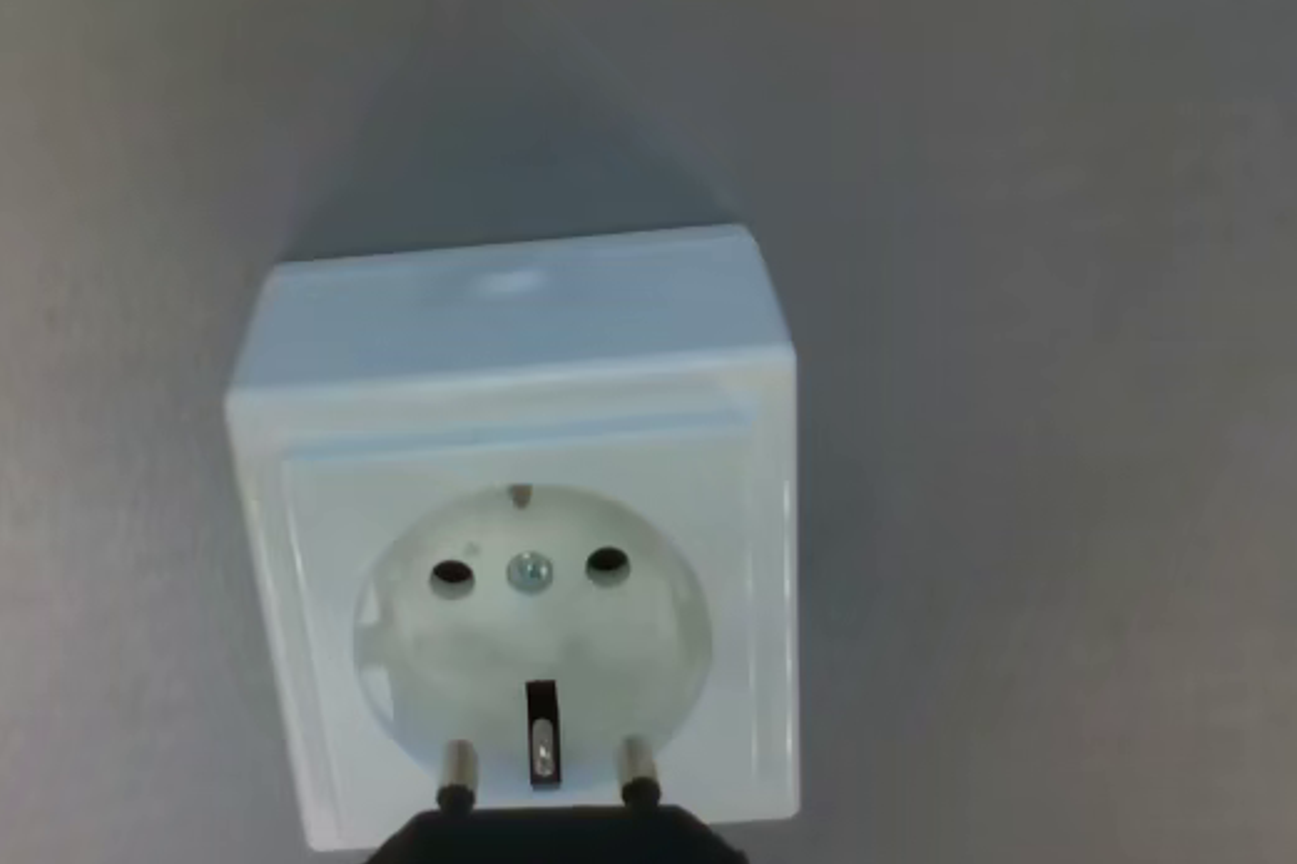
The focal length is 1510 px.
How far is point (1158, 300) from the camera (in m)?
0.202
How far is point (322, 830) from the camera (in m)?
0.180
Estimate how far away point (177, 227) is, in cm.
19.7
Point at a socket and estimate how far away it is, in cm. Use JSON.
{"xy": [516, 454], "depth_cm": 15.6}
